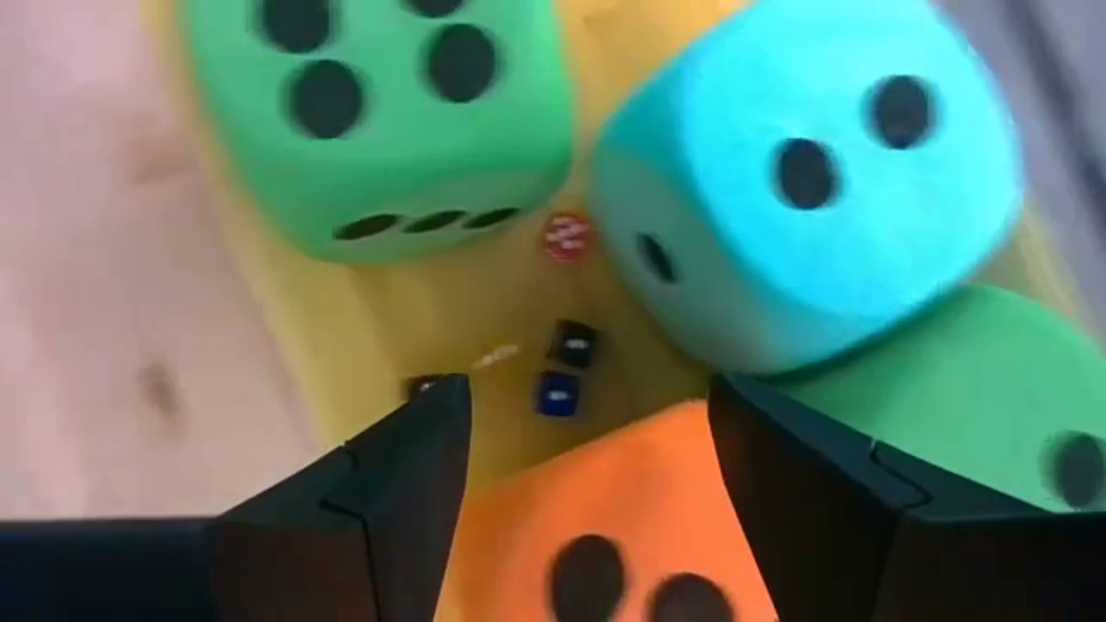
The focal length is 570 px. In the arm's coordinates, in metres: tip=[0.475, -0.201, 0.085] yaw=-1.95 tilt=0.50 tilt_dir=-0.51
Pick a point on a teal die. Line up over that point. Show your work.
Teal die: at (804, 192)
Going straight down, the gripper lands at: (568, 397)
Error right in the picture ~ 0.045 m
Error up in the picture ~ 0.046 m
Picture right, in the arm's axes = (cos(yaw), sin(yaw)) = (cos(-1.95), sin(-1.95)) = (-0.370, -0.929)
Picture up, in the arm's axes = (-sin(yaw), cos(yaw)) = (0.929, -0.370)
Move = error right * picture right + error up * picture up = 0.045 * (-0.370, -0.929) + 0.046 * (0.929, -0.370) = (0.026, -0.059) m
Target = tip + move = (0.475, -0.201) + (0.026, -0.059) = (0.501, -0.260) m
Length of the move = sqrt(0.026**2 + (-0.059)**2) = 0.064 m
Lined up before the move (within 0.02 m)? 0.064 >= 0.02, so no
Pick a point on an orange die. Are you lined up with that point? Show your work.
Orange die: at (605, 520)
Going straight down, the gripper lands at: (568, 397)
Error right in the picture ~ 0.001 m
Error up in the picture ~ -0.022 m
Picture right, in the arm's axes = (cos(yaw), sin(yaw)) = (cos(-1.95), sin(-1.95)) = (-0.370, -0.929)
Picture up, in the arm's axes = (-sin(yaw), cos(yaw)) = (0.929, -0.370)
Move = error right * picture right + error up * picture up = 0.001 * (-0.370, -0.929) + (-0.022) * (0.929, -0.370) = (-0.021, 0.007) m
Target = tip + move = (0.475, -0.201) + (-0.021, 0.007) = (0.454, -0.194) m
Length of the move = sqrt((-0.021)**2 + 0.007**2) = 0.022 m
Lined up (within 0.02 m)? 0.022 >= 0.02, so no
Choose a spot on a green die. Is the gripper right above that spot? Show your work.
Green die: at (389, 111)
Going straight down, the gripper lands at: (568, 397)
Error right in the picture ~ -0.043 m
Error up in the picture ~ 0.059 m
Picture right, in the arm's axes = (cos(yaw), sin(yaw)) = (cos(-1.95), sin(-1.95)) = (-0.370, -0.929)
Picture up, in the arm's axes = (-sin(yaw), cos(yaw)) = (0.929, -0.370)
Move = error right * picture right + error up * picture up = -0.043 * (-0.370, -0.929) + 0.059 * (0.929, -0.370) = (0.071, 0.018) m
Target = tip + move = (0.475, -0.201) + (0.071, 0.018) = (0.546, -0.183) m
Length of the move = sqrt(0.071**2 + 0.018**2) = 0.073 m
Lined up (within 0.02 m)? 0.073 >= 0.02, so no
